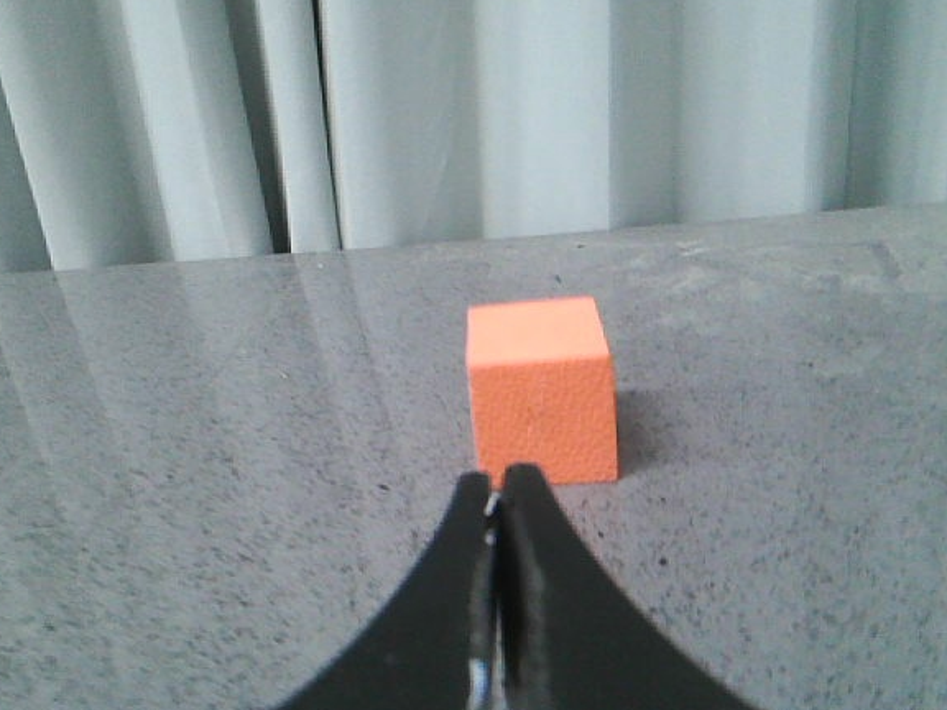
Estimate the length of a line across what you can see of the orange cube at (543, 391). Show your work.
Physical span ≈ 5.8 cm
Opposite edges: (471, 397), (613, 387)
Apparent span = √((613 - 471)² + (397 - 387)²) = 142 px
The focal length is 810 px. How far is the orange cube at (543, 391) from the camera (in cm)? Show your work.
Distance = focal length · physical span / apparent span = 810 · 5.8 / 142 = 33.1 cm
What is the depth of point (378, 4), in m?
0.62
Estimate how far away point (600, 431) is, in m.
0.33
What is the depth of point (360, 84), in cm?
64.2
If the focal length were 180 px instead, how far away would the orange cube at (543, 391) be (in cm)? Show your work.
Distance = focal length · physical span / apparent span = 180 · 5.8 / 142 = 7.4 cm
